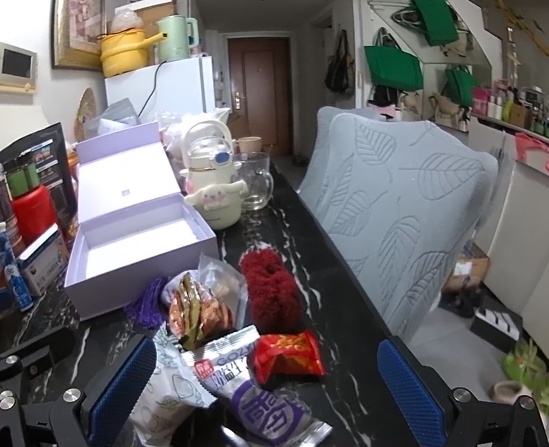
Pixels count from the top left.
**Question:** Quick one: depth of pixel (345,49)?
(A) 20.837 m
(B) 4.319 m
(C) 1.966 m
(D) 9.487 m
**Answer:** (C)

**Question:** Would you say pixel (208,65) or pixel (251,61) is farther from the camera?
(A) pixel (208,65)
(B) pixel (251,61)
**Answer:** (B)

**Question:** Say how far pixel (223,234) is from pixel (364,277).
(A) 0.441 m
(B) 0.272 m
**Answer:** (B)

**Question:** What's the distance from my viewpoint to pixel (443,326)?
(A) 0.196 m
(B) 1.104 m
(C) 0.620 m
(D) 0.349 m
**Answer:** (B)

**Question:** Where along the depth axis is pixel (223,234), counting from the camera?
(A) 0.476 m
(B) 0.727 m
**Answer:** (A)

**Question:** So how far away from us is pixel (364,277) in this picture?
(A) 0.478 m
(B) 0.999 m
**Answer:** (A)

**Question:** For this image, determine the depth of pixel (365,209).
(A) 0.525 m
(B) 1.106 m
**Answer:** (A)

